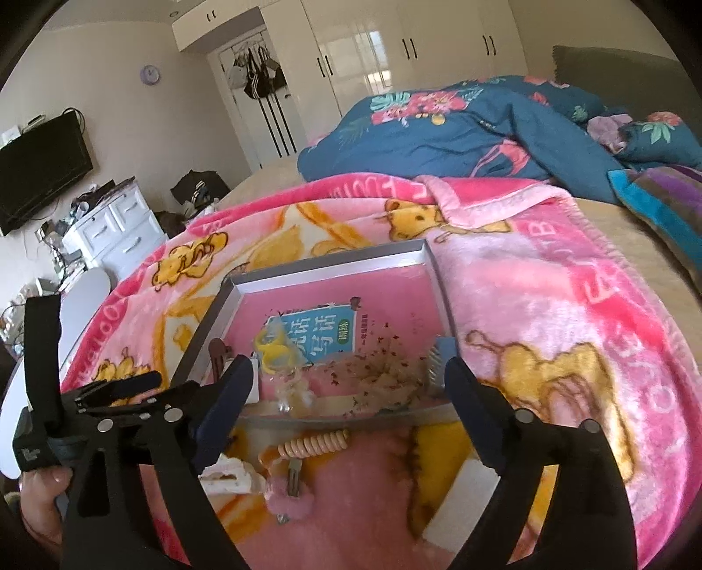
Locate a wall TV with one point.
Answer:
(40, 171)

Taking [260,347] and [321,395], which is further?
[260,347]

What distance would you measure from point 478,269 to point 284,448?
11.05 inches

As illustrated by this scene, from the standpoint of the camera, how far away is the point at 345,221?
494 millimetres

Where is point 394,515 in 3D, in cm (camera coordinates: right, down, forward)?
(3.3, 16.6, 14.2)

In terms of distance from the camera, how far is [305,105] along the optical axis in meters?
2.131

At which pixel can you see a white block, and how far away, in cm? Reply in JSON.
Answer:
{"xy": [460, 504], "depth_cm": 12.6}

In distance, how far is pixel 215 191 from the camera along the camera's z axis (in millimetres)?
1945

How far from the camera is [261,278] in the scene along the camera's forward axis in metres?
0.398

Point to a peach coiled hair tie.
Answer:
[313,442]

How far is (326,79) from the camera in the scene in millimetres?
1941

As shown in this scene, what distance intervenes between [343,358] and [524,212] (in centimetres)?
38.1

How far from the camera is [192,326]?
1.258ft

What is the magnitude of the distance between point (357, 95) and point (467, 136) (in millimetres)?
2175

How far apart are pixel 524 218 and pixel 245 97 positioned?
135.25 inches

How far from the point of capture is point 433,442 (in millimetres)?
184

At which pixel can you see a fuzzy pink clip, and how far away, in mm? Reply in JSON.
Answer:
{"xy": [289, 500], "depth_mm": 145}

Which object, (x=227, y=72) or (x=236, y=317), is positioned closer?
(x=236, y=317)

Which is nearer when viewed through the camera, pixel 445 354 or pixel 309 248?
pixel 445 354

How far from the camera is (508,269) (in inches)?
10.94

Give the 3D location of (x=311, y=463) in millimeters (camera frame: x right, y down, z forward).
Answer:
(-32, 148, 192)
